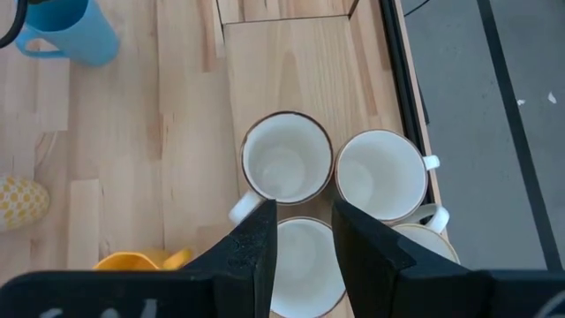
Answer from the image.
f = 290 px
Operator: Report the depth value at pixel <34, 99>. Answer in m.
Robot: The depth is 0.441 metres.
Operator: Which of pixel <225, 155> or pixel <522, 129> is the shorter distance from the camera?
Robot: The closer one is pixel <225, 155>.
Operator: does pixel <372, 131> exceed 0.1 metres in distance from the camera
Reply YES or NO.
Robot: YES
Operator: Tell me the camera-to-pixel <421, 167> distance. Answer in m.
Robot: Somewhere near 0.294 metres.
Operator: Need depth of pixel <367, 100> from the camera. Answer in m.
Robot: Roughly 0.479 metres.
